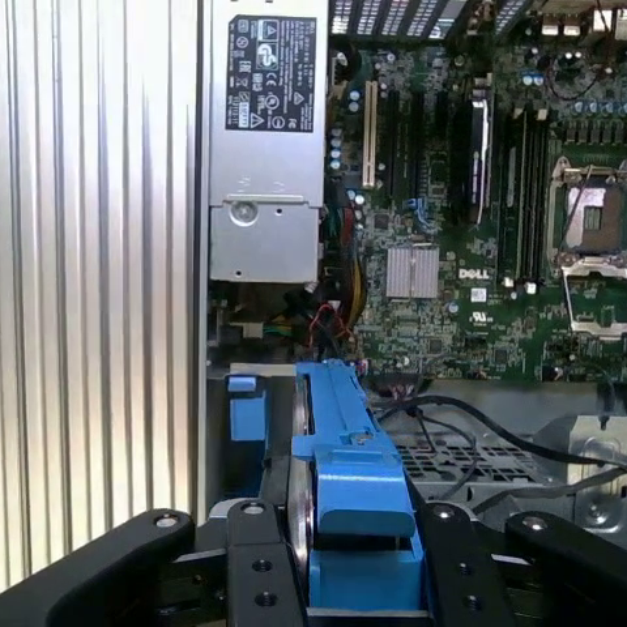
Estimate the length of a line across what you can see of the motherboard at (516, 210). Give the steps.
Actual size ≈ 29.4 cm
Opposite edges: (513, 380), (520, 39)
Apparent size = sqrt((520 - 513)^2 + (380 - 39)^2) = 341 px
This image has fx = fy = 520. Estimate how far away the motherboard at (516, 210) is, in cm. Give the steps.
Depth = focal length * actual size / apparent size = 520 * 29.4 / 341 = 44.8 cm
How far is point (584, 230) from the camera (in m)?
0.446
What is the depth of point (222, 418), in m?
0.350
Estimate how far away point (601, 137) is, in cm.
43.7
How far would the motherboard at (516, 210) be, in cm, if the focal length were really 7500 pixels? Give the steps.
Depth = focal length * actual size / apparent size = 7500 * 29.4 / 341 = 646.6 cm
